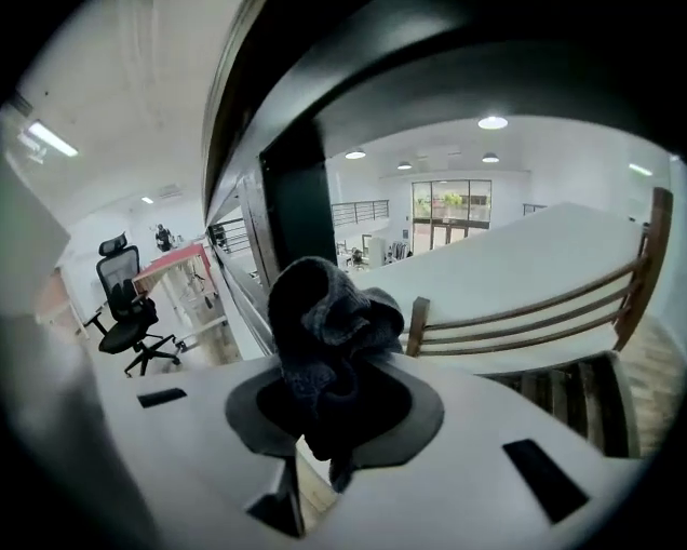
Question: Tell me how far into the scene the surface at column 473, row 290 sits, measured from the camera. I need it in feet.
Answer: About 4 ft.

Question: Which of these is closer to the viewer: the surface at column 362, row 182 or the surface at column 401, row 255?
Answer: The surface at column 362, row 182.

Question: Camera-to-surface at column 435, row 358 range? I need it in feet.
Answer: About 5 ft.

